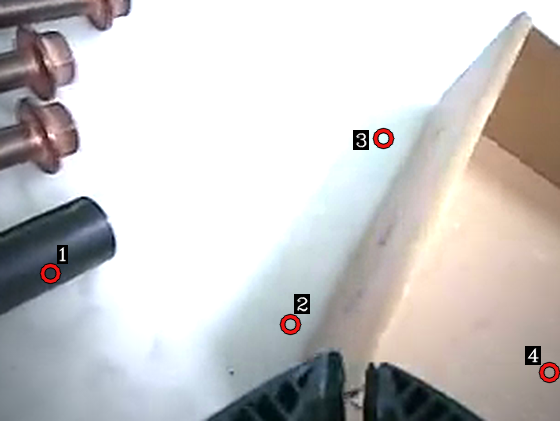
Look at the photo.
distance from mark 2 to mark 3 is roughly 9.4 cm
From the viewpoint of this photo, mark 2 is 27.6 cm away.
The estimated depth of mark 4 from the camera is 32.2 cm.
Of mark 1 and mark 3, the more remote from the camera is mark 3.
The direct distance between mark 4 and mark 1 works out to 19.7 cm.
